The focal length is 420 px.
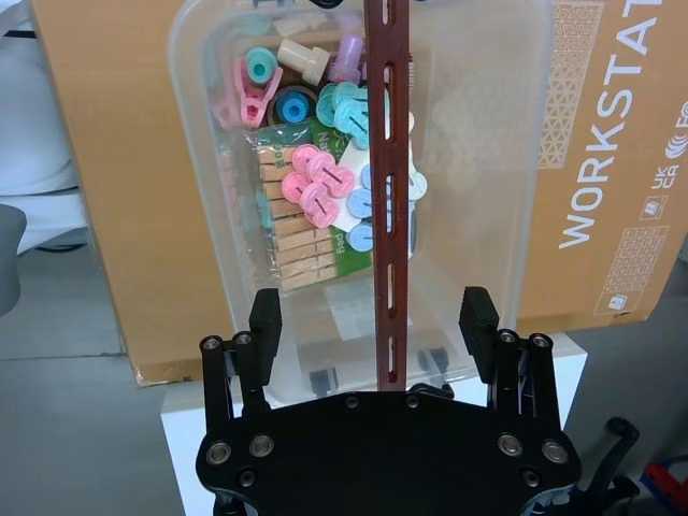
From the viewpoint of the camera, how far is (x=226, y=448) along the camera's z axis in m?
0.112

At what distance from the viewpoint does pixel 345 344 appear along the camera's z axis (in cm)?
34.1

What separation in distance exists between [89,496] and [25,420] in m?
0.317

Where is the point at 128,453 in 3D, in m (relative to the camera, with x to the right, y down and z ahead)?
(-0.586, 0.534, 1.147)

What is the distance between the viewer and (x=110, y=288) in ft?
1.338

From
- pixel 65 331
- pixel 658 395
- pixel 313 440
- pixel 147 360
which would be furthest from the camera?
pixel 658 395

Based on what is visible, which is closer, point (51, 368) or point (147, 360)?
point (147, 360)

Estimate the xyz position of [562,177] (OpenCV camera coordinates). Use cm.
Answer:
(23.1, -8.4, 43.9)

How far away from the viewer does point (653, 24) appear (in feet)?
1.262

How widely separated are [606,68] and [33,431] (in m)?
1.392

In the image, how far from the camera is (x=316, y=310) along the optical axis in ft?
1.240

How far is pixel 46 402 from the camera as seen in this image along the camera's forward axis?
3.410 feet

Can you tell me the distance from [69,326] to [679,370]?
6.206 feet

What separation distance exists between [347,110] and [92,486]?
1.356 metres

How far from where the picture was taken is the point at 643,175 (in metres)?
0.456

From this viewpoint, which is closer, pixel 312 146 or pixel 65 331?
pixel 312 146

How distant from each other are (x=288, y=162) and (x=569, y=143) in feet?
0.940

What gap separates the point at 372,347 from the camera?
0.333m

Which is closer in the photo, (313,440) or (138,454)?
(313,440)

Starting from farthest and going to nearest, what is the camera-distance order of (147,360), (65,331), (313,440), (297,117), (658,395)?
(658,395)
(65,331)
(147,360)
(297,117)
(313,440)

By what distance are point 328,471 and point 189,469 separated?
0.446m

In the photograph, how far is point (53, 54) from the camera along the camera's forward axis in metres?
0.316

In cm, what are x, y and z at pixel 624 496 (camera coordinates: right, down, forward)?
(104.2, 87.8, 154.5)
